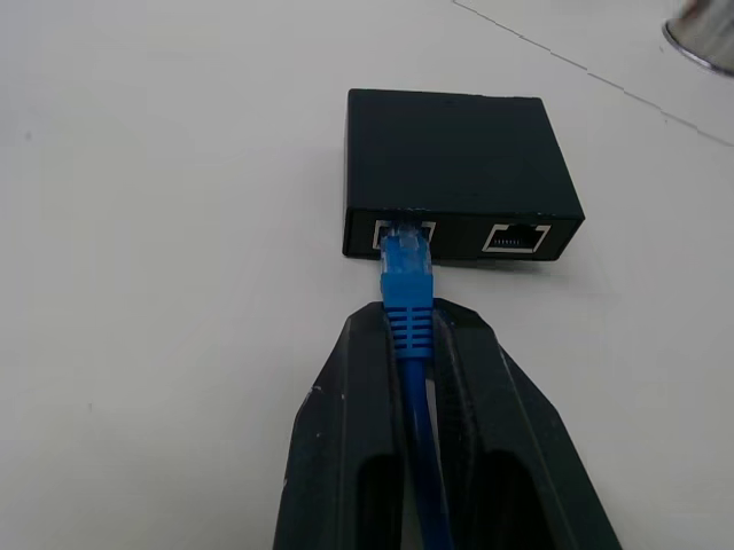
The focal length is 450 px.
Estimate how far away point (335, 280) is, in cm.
11.6
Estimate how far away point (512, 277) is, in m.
0.122
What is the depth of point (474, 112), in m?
0.124
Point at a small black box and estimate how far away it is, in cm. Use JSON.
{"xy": [470, 166], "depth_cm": 11.2}
